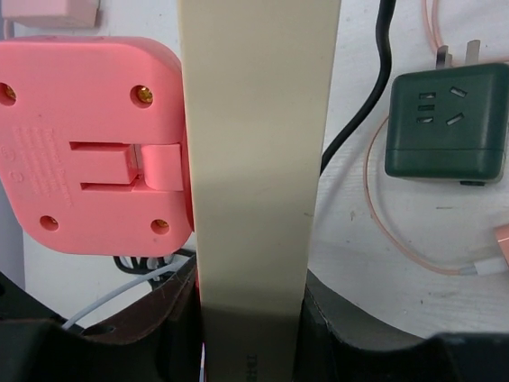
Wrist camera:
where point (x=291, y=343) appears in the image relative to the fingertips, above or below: below
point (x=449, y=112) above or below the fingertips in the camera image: above
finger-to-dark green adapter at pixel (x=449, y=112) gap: 13.1cm
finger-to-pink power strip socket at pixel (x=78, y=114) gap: 8.5cm
